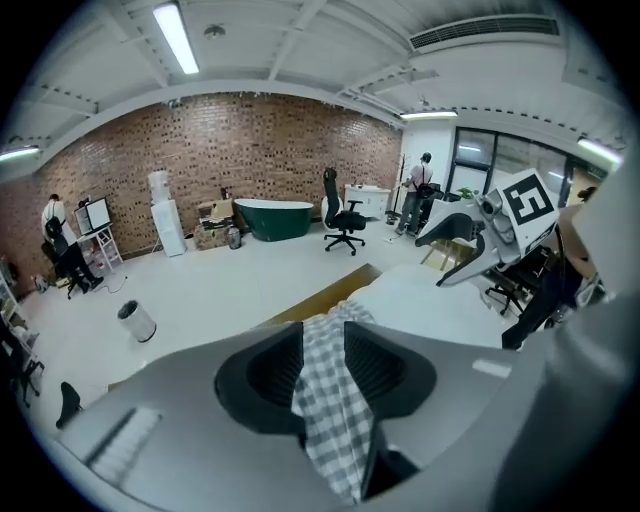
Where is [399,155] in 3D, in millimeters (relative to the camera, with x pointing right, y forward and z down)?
(2289, 3971, -2915)

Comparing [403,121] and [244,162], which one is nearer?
[244,162]

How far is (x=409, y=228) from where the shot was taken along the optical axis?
308.4 centimetres

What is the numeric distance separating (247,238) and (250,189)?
2.871 feet

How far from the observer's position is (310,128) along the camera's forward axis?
8.131ft

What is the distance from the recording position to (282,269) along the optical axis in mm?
1790

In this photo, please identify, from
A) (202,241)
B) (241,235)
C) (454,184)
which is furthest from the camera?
(454,184)

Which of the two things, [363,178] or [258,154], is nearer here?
[258,154]

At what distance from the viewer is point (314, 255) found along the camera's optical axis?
2.133 metres

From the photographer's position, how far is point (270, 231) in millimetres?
2343

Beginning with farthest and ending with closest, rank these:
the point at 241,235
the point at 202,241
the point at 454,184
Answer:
the point at 454,184 → the point at 241,235 → the point at 202,241

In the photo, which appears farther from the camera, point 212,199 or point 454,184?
point 454,184

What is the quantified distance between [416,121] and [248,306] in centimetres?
598.3

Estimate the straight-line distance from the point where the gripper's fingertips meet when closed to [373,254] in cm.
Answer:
226.0

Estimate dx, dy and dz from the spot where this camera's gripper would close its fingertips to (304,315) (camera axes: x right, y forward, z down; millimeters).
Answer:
(-67, 296, 133)

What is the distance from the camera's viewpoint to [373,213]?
3.754m

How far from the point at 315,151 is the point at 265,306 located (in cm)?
291.3

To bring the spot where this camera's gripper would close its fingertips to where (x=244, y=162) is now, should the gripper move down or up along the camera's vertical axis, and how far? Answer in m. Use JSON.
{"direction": "up", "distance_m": 1.533}

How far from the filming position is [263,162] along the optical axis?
7.709ft

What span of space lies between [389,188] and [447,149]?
6.740 feet

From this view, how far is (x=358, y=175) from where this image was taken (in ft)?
11.564

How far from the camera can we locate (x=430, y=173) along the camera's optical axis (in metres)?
2.516

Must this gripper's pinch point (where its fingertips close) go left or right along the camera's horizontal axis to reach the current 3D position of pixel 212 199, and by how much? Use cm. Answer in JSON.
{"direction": "left", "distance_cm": 191.5}

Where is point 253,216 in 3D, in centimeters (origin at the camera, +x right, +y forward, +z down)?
(-107.5, 212.3, -49.9)

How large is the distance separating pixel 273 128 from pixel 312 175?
45.87 inches

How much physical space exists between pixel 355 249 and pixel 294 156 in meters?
2.072

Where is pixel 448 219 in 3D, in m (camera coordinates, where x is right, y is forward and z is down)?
(0.184, 0.188, -0.045)
